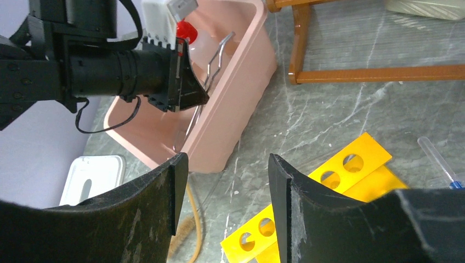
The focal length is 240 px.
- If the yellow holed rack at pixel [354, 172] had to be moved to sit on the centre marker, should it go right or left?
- left
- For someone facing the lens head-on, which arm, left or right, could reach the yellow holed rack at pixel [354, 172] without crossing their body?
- left
